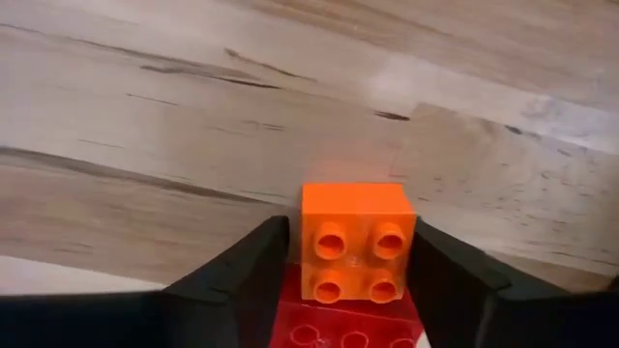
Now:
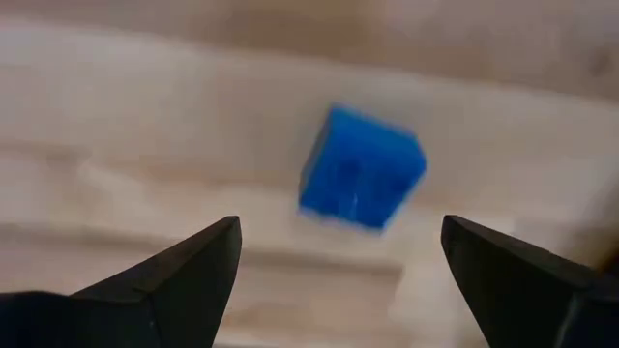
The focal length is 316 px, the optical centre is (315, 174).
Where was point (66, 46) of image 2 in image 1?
[22, 269]
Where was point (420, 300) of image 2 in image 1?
out of view
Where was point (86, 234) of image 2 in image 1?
out of view
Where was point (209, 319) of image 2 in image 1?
on the gripper
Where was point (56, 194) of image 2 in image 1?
out of view
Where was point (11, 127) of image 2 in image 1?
out of view
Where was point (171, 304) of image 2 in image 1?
on the gripper
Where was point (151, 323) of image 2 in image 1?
on the gripper
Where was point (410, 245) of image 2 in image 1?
out of view
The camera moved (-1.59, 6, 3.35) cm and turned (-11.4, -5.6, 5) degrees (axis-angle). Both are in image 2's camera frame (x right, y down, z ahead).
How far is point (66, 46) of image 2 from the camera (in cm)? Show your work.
Same point in image 1: (22, 269)
Lens distortion: small
With the camera's turn undone = (22, 269) rotated by (11.4, 5.6, -5) degrees = (91, 220)
Parallax in y = 220 - 46 = 174 px
Pixels from centre = 220 - 174 = 46 px
Depth = (focal length × move down - pixels from centre × move ahead) / parallax = (316 × 6 - 46 × 3.35) / 174 = (1896 - 154.1) / 174 = 1741.9 / 174 = 10.0 cm
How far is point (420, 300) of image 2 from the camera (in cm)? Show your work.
Same point in image 1: out of view, so can't triangulate
Estimated depth ≈ 17.4 cm
